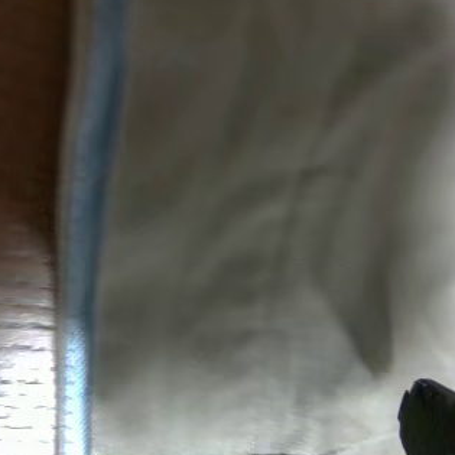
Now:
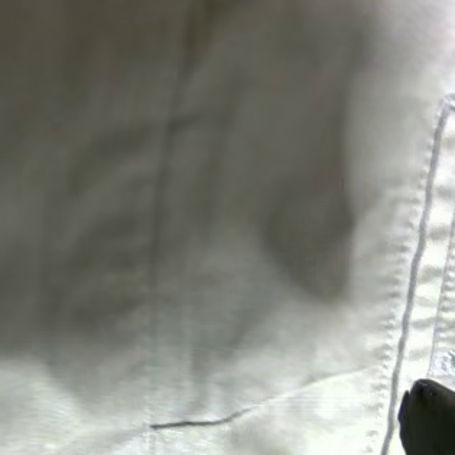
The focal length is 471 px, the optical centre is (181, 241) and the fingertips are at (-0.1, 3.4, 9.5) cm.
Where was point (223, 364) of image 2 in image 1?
[325, 402]
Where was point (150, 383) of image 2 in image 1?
[255, 414]
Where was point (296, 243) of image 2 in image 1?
[397, 290]
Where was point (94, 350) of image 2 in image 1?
[210, 378]
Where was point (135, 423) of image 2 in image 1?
[237, 451]
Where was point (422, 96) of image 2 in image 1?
out of view
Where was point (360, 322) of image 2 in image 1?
out of view
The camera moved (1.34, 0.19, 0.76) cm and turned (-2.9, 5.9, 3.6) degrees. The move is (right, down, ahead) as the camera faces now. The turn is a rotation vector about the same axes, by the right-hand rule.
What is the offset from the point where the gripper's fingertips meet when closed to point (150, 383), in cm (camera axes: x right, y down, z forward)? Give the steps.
Same point in image 1: (255, 414)
Lens distortion: small
With the camera's turn undone = (255, 414) rotated by (2.9, -5.9, -3.6) degrees = (215, 382)
Shift in x = 215 − 150 = 65 px
Pixels from centre = 215 − 181 = 34 px
Depth = (focal length × move right − pixels from centre × move ahead) ÷ shift = (471 × 1.34 − 34 × 0.76) ÷ 65 = (631.14 − 25.84) ÷ 65 = 605.3 ÷ 65 = 9.3 cm
Right of the camera = (x − centre x) × depth ÷ focal length = (150 − 181) × 9.3 ÷ 471 = -0.6 cm
Down from the camera = (y − centre y) × depth ÷ focal length = (383 − 241) × 9.3 ÷ 471 = 2.8 cm
From the fingertips = (right, down, depth) − fingertips = (-0.6, 2.8, 9.3) − (-0.1, 3.4, 9.5) = (-0.5, -0.6, -0.2) cm
Is that point where the fingertips would close? yes
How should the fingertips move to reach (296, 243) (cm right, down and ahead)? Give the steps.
Same point in image 1: (397, 290)
Lens distortion: small
With the camera's turn undone = (397, 290) rotated by (2.9, -5.9, -3.6) degrees = (342, 253)
Shift in x = 342 − 296 = 46 px
Pixels from centre = 342 − 181 = 161 px
Depth = (focal length × move right − pixels from centre × move ahead) ÷ shift = (471 × 1.34 − 161 × 0.76) ÷ 46 = (631.14 − 122.36) ÷ 46 = 508.78 ÷ 46 = 11.1 cm
Right of the camera = (x − centre x) × depth ÷ focal length = (296 − 181) × 11.1 ÷ 471 = 2.7 cm
Down from the camera = (y − centre y) × depth ÷ focal length = (243 − 241) × 11.1 ÷ 471 = 0.0 cm
From the fingertips = (right, down, depth) − fingertips = (2.7, 0.0, 11.1) − (-0.1, 3.4, 9.5) = (2.8, -3.4, 1.6) cm
Is that point where the fingertips would close? no
